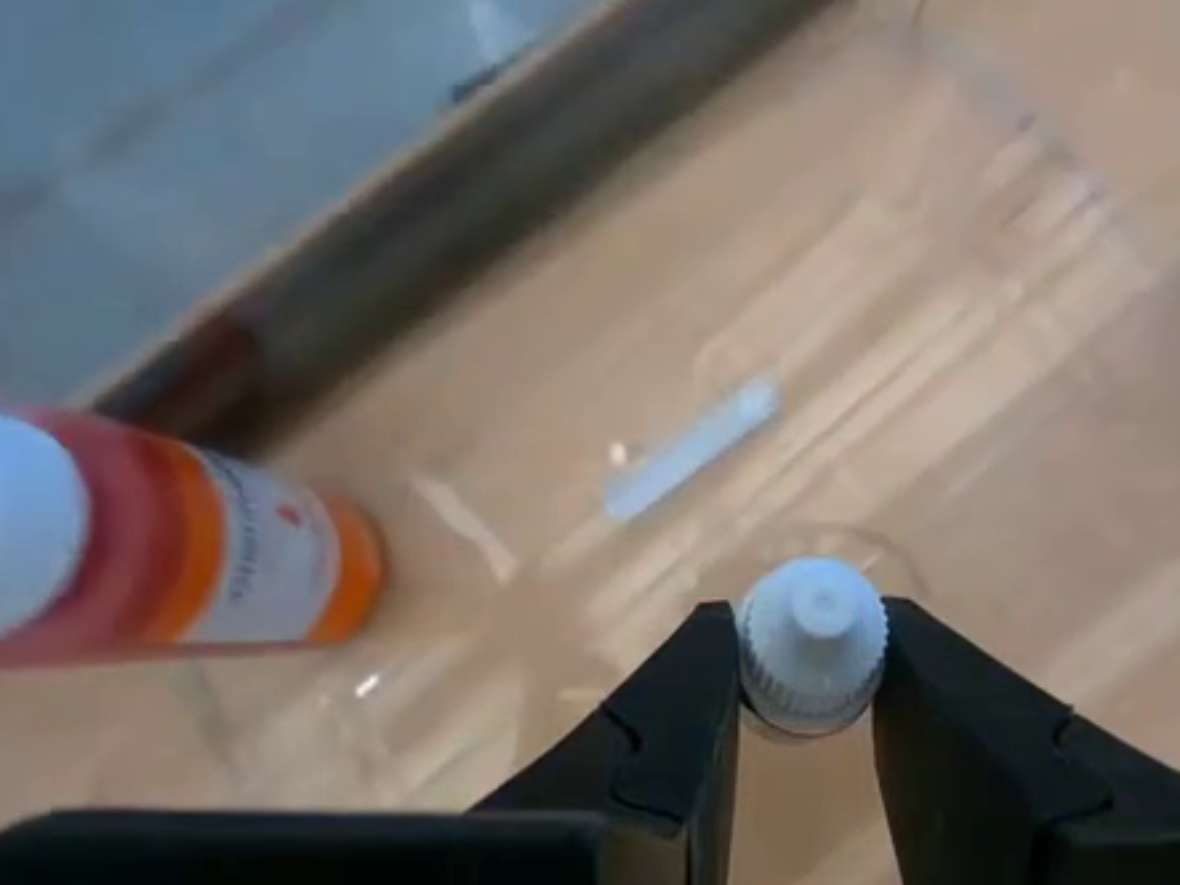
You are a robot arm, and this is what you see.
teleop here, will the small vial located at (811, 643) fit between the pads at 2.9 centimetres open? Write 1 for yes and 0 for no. 1
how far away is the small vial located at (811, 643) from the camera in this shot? I'd estimate 8.8 centimetres.
